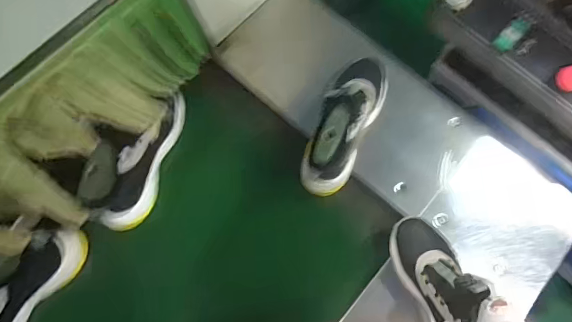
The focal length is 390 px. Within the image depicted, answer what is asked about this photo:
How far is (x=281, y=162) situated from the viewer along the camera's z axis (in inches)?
28.54

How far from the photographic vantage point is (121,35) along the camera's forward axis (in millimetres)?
637

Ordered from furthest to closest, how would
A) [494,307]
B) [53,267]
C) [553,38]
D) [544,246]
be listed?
[53,267]
[544,246]
[553,38]
[494,307]

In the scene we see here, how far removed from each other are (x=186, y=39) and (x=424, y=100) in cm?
45.4

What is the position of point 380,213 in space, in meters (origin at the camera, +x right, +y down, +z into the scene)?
(0.174, 0.094, 0.697)

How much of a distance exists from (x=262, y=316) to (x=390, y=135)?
1.271 ft

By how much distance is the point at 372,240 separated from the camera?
2.267 ft

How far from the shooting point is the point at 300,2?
76.3 cm

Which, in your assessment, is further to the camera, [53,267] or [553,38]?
[53,267]

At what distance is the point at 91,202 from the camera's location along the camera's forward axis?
0.651 meters

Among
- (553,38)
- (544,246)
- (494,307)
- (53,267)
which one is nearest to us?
(494,307)

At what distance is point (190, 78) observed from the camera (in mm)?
787

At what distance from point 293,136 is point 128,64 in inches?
11.74

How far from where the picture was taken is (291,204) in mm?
712

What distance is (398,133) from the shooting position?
2.337 ft

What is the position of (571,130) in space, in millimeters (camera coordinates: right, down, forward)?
(490, -51, 611)

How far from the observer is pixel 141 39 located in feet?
2.189

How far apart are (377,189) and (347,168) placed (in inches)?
2.72

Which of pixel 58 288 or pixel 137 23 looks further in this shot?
pixel 58 288

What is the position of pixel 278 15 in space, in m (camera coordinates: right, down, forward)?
(-0.011, -0.289, 0.780)

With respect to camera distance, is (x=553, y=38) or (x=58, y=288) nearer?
(x=553, y=38)

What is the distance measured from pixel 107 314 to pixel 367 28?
1.412m

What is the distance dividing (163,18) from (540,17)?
2.008 feet
